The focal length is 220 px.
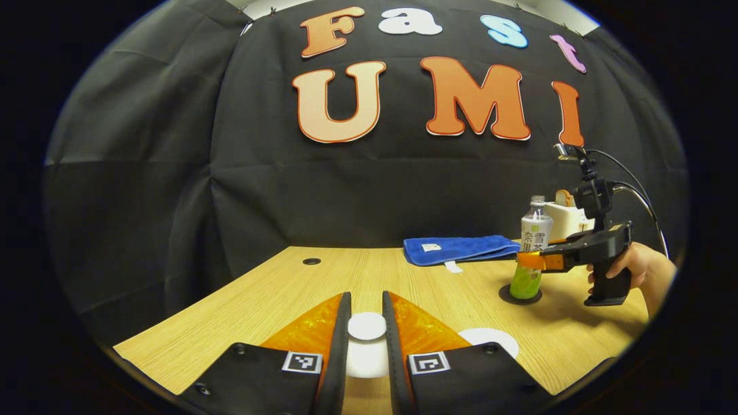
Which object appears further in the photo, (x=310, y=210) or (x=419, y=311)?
(x=310, y=210)

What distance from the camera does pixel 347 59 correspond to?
0.582m

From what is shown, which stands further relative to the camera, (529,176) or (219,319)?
(529,176)

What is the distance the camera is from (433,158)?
626 millimetres

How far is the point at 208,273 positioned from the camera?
1.833 ft

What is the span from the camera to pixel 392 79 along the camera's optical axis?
580 mm

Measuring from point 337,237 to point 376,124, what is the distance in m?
0.432

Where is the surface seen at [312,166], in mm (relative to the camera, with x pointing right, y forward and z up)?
(-179, 662, 149)

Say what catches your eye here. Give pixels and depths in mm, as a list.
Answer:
- coaster (505,294): 346 mm
- white teacup lid (366,328): 100 mm
- bottle (531,244): 301 mm
- wooden table (282,294): 392 mm

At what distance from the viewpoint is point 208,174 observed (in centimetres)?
58.4

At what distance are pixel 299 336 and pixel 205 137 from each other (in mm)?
770

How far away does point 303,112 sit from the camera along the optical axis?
63.0 cm

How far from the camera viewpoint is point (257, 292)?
383 mm

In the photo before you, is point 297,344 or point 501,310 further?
point 501,310

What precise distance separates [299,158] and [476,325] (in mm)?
682

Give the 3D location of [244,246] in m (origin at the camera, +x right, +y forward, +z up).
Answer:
(-0.441, 0.667, -0.157)

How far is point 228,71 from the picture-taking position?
0.562m

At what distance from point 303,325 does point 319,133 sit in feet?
2.149
